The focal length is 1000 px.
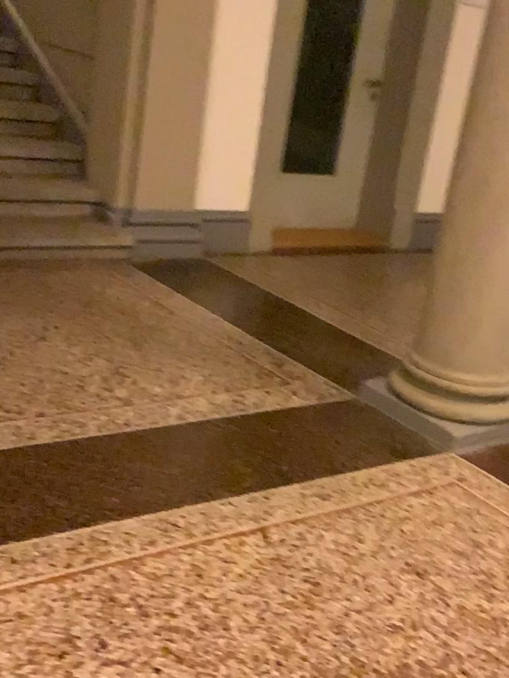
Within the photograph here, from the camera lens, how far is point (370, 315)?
495cm

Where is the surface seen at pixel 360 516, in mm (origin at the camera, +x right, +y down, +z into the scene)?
(318, 531, 2957)

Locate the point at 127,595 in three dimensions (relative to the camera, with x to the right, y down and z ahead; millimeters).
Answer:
(-305, 618, 2400)

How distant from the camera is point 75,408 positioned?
11.2ft

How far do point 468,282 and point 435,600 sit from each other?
135cm

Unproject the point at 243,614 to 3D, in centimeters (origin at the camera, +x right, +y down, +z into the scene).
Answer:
(-3, 67, 240)

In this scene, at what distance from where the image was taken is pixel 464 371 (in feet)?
12.0

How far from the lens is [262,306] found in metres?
4.87

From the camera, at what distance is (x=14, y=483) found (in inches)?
112

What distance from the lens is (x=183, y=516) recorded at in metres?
2.81

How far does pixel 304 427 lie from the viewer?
3.53 meters

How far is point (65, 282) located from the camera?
188 inches

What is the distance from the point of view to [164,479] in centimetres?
301
